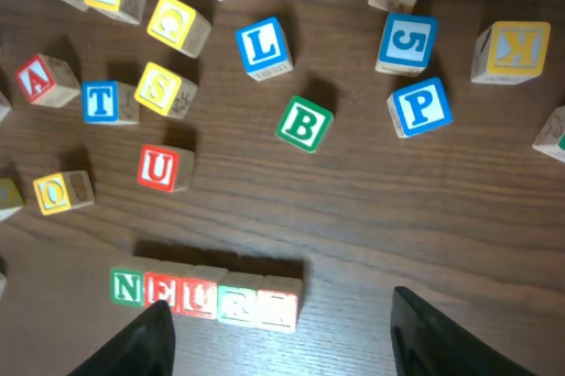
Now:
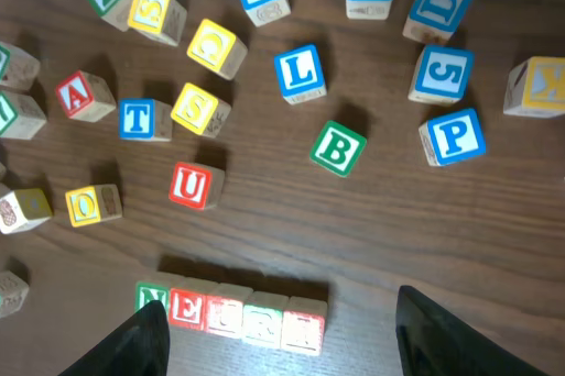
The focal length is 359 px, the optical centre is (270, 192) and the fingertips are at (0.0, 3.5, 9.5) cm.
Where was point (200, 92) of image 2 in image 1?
[163, 72]
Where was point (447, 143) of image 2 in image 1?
[413, 114]
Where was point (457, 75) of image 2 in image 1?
[421, 43]
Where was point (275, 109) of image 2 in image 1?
[242, 86]
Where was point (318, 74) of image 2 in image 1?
[282, 47]
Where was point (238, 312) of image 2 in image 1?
[213, 293]
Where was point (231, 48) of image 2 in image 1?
[192, 24]
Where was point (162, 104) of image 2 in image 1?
[126, 86]
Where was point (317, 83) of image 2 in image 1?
[281, 57]
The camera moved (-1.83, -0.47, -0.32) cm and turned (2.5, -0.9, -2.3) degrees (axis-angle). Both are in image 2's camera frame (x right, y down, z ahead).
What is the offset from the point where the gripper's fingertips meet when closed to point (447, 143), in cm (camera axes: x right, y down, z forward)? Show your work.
In image 1: (413, 114)
Lens distortion: small
Corrected for the turn = (413, 114) rotated by (-2.5, 0.9, 2.3) degrees = (421, 136)
Parallax in x = 421 - 447 = -26 px
Pixels from centre = 421 - 270 = 151 px
Depth = (focal length · move right - pixels from centre · move ahead) / parallax = (359 · (-1.83) - 151 · (-0.32)) / (-26) = (-656.97 - (-48.32)) / (-26) = -608.65 / (-26) = 23.4 cm
Right of the camera = (x - centre x) · depth / focal length = (447 - 270) · 23.4 / 359 = 11.5 cm
Down from the camera = (y - centre y) · depth / focal length = (143 - 192) · 23.4 / 359 = -3.2 cm
From the fingertips = (right, down, depth) - fingertips = (11.5, -3.2, 23.4) - (0.0, 3.5, 9.5) = (11.5, -6.7, 13.9) cm
Would closing now pinch that exact spot? no
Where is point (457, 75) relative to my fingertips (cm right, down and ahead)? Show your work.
In image 1: (421, 43)
Lens distortion: small
Corrected for the turn = (421, 43) rotated by (-2.5, 0.9, 2.3) degrees = (431, 66)
Parallax in x = 431 - 457 = -26 px
Pixels from centre = 431 - 270 = 161 px
Depth = (focal length · move right - pixels from centre · move ahead) / parallax = (359 · (-1.83) - 161 · (-0.32)) / (-26) = (-656.97 - (-51.52)) / (-26) = -605.45 / (-26) = 23.3 cm
Right of the camera ≈ 12.3 cm
Down from the camera ≈ -7.7 cm
From the fingertips = (right, down, depth) - fingertips = (12.3, -7.7, 23.3) - (0.0, 3.5, 9.5) = (12.3, -11.2, 13.8) cm
Would closing now pinch that exact spot? no
